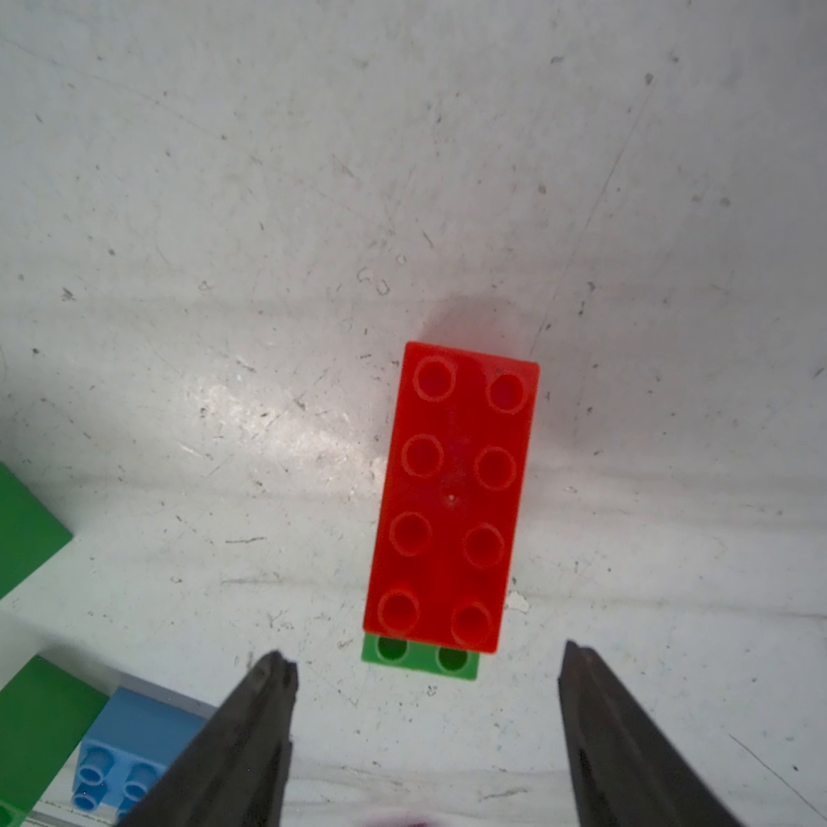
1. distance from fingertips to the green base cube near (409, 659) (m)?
Roughly 0.02 m.
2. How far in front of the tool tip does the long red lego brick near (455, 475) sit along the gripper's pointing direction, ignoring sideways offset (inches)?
1 in or so.
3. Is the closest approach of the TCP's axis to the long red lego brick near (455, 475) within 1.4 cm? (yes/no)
No
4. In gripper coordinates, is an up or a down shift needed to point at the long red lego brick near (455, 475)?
Move up.
